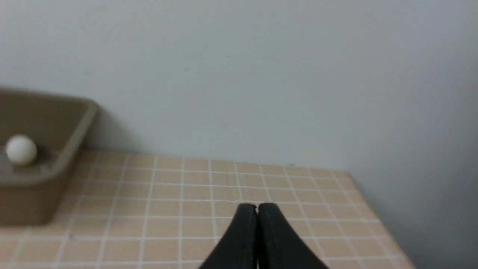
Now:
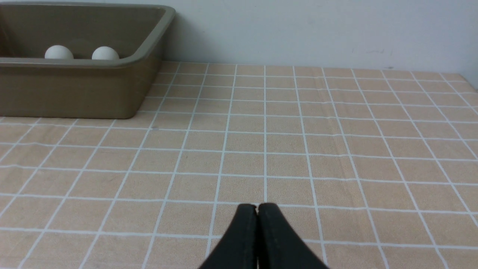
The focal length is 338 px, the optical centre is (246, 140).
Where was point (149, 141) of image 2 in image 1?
[63, 252]
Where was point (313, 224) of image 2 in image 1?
out of view
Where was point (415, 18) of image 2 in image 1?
[310, 128]
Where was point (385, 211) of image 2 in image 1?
out of view
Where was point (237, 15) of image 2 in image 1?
[159, 115]
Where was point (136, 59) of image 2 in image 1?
[57, 178]
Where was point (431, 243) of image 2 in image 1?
out of view
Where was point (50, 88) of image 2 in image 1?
out of view
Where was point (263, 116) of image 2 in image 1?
[179, 218]
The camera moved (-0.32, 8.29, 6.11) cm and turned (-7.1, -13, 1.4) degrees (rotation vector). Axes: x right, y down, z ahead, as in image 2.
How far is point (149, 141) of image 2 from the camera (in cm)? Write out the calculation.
In image 1: (63, 252)
Lens distortion: small
Corrected for the turn = (63, 252) rotated by (7.1, 13, -1.4) degrees = (159, 203)
Disparity in y = 203 - 141 = 62 px
Pixels from centre = 203 - 140 = 63 px
Depth = (focal length * move down - pixels from centre * move ahead) / disparity = (338 * 8.29 - 63 * 6.11) / 62 = (2802.02 - 384.93) / 62 = 2417.09 / 62 = 39.0 cm
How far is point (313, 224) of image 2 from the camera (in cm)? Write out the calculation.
In image 1: out of view, so can't triangulate
Estimated depth ~ 30.5 cm
